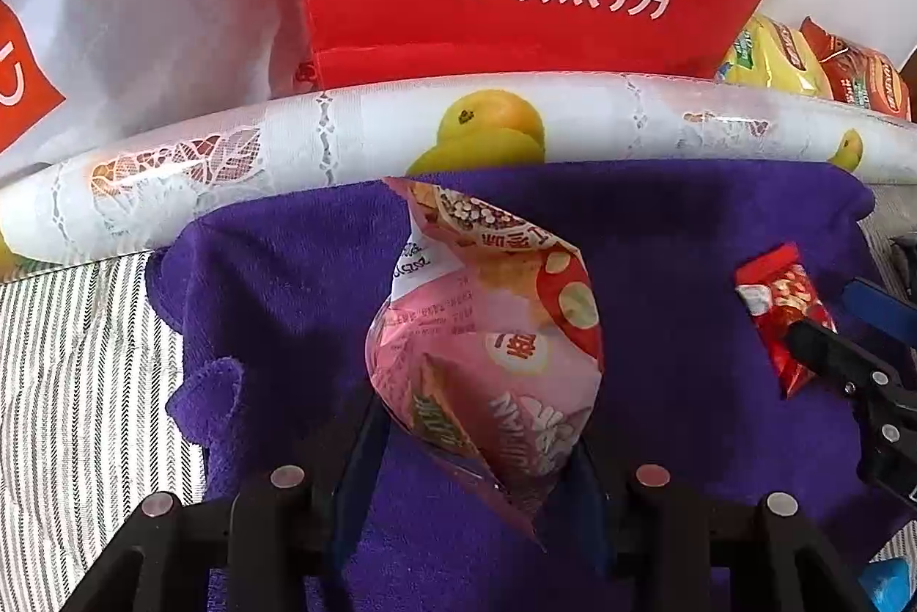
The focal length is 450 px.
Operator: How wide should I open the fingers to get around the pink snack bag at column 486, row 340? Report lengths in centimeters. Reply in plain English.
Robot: The span of the pink snack bag at column 486, row 340 from edge to edge is 4.6 centimeters.
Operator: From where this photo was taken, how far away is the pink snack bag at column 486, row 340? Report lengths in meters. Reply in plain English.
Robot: The depth of the pink snack bag at column 486, row 340 is 0.083 meters.
